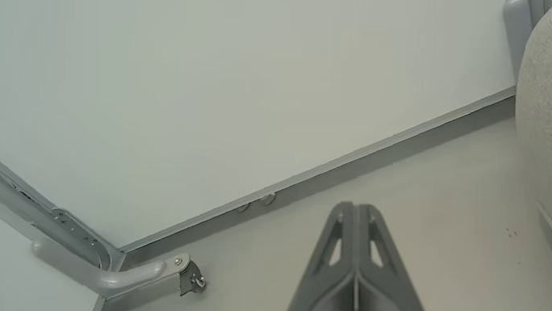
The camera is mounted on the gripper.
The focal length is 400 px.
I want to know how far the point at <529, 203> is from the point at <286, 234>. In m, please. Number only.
0.460
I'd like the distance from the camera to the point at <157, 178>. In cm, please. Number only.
85.1
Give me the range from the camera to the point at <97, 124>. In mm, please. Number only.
781
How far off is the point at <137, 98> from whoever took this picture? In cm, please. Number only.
74.2
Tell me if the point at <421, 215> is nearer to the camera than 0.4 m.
No
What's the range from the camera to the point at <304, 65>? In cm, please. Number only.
68.0
